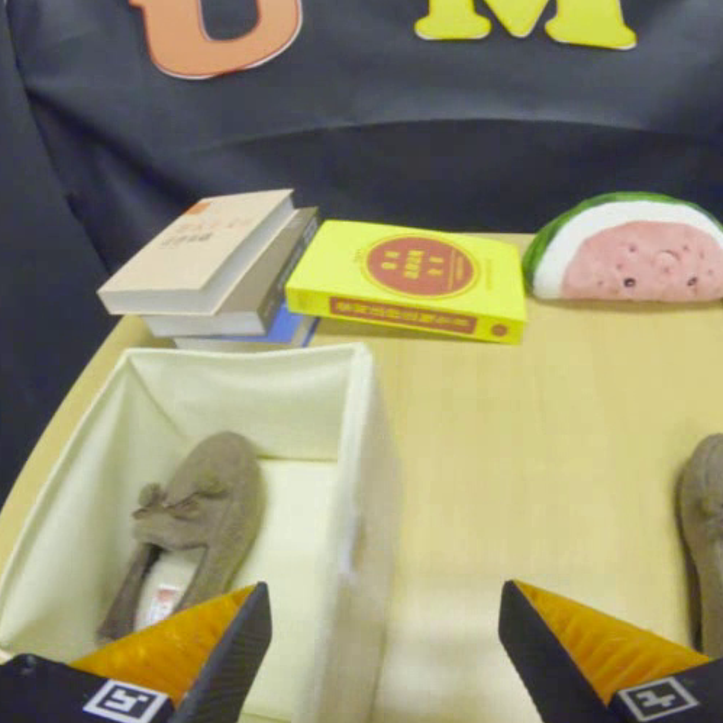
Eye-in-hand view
1. Which direction, left or right, must x grow across the image so that the watermelon-slice plush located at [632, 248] gets a smaller x than the yellow book?
Left
2. The gripper is over the yellow book and must go to the watermelon-slice plush. Which way across the image should it move, right or left?
Right
